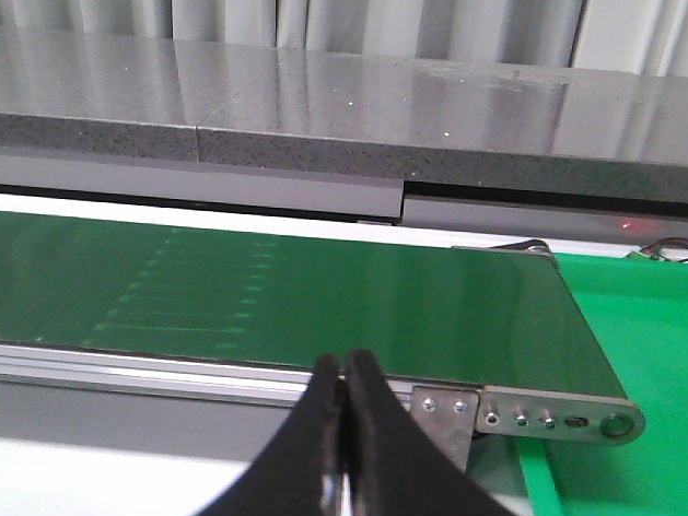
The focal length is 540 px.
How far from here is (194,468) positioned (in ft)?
1.02

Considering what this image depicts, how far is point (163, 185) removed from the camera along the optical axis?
0.60 meters

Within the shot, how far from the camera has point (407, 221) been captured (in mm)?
602

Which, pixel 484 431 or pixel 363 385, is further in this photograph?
pixel 484 431

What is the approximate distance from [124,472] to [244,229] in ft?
1.00

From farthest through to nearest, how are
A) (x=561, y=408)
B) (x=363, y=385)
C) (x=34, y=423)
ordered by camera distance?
(x=34, y=423) > (x=561, y=408) > (x=363, y=385)

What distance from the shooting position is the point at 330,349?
11.73 inches

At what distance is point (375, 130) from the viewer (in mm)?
584

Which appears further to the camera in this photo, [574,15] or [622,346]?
[574,15]

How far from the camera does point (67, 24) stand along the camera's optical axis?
3.644 ft

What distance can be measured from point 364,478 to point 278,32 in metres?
1.11

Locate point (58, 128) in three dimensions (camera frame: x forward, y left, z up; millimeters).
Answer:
(563, 298, 135)

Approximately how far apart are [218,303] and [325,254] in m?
0.09

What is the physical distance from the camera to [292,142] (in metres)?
0.55

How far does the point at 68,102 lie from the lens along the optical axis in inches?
23.84

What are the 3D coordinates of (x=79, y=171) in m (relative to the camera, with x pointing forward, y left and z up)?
(0.601, 0.295, 0.097)

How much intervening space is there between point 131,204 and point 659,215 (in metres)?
0.58

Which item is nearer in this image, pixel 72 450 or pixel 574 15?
pixel 72 450

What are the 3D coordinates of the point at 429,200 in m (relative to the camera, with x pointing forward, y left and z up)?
(0.588, -0.093, 0.063)

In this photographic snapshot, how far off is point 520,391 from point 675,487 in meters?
0.12

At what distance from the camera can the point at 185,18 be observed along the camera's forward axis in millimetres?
1073

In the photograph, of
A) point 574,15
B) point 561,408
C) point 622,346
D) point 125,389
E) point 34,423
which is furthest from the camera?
point 574,15

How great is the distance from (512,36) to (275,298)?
3.067 feet
